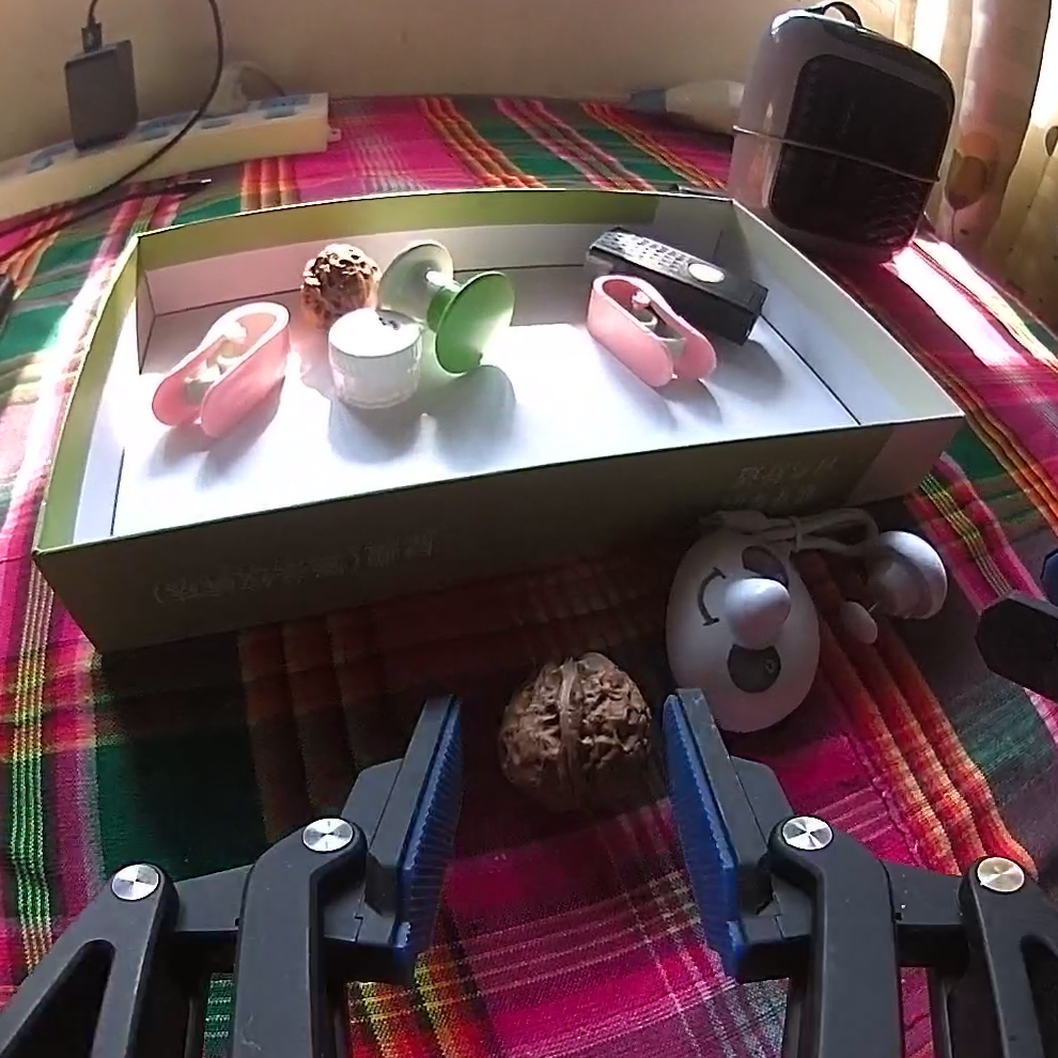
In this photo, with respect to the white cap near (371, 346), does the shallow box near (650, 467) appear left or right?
Right
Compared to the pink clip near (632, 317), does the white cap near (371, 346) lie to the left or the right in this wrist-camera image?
Left
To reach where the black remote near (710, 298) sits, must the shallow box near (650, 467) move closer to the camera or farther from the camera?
Farther
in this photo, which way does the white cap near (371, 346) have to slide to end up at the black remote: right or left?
Right
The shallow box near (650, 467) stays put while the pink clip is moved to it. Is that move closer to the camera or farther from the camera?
Closer
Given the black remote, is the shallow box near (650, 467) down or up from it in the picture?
Down
